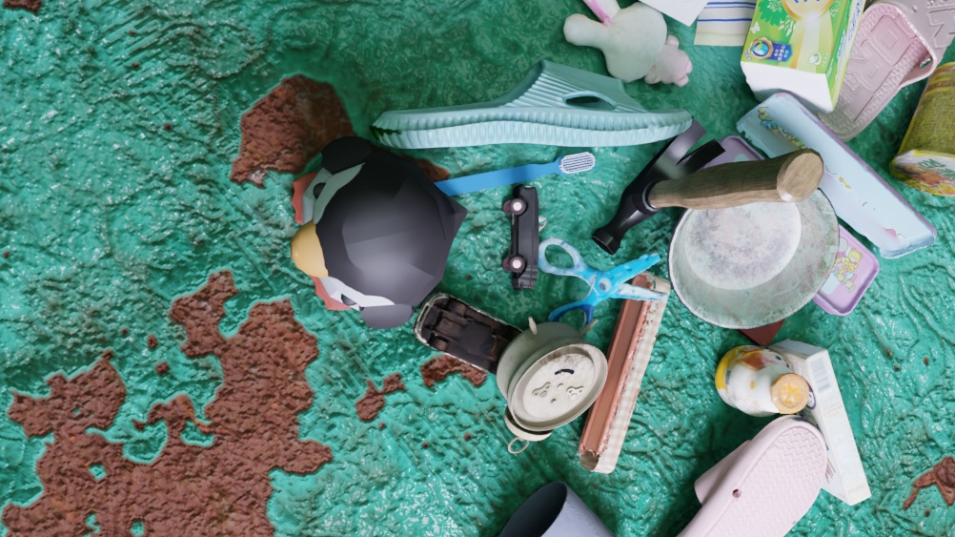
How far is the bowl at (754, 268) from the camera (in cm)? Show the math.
Edges: (668, 256), (836, 256)
Real size ≈ 15.2 cm
Size in pixels = 836 − 668 = 168 px
Focal length ≈ 870 px
Depth = focal length × real size / size in pixels = 870 × 15.2 / 168 = 78.7 cm
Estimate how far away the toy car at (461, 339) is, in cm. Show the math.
Edges: (420, 311), (503, 352)
Real size ≈ 8.1 cm
Size in pixels = √((503 − 420)² + (352 − 311)²) = 93 px
Depth = focal length × real size / size in pixels = 870 × 8.1 / 93 = 75.8 cm
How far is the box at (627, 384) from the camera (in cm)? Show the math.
Edges: (652, 274), (591, 471)
Real size ≈ 18.6 cm
Size in pixels = √((652 − 591)² + (471 − 274)²) = 206 px
Depth = focal length × real size / size in pixels = 870 × 18.6 / 206 = 78.6 cm
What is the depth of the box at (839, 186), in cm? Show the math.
Edges: (744, 114), (874, 269)
Real size ≈ 19.2 cm
Size in pixels = √((874 − 744)² + (269 − 114)²) = 202 px
Depth = focal length × real size / size in pixels = 870 × 19.2 / 202 = 82.7 cm
